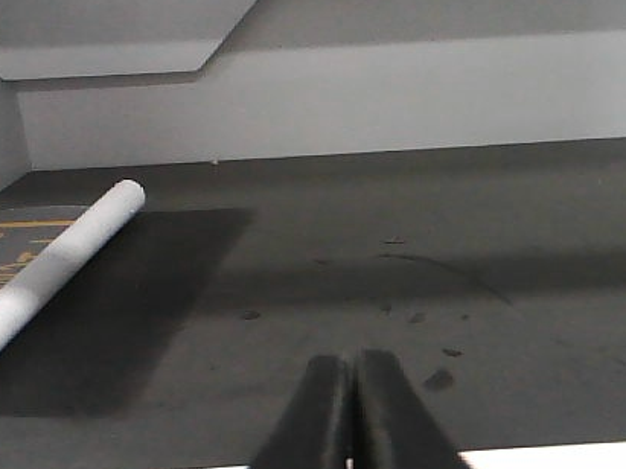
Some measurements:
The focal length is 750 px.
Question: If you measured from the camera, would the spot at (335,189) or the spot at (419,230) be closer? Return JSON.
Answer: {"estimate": "spot at (419,230)"}

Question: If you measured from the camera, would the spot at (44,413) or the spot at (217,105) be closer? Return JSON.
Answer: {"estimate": "spot at (44,413)"}

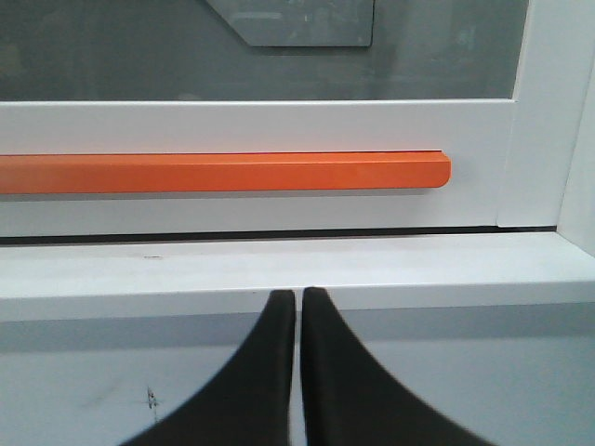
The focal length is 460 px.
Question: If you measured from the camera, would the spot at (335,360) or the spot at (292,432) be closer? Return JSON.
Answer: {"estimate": "spot at (335,360)"}

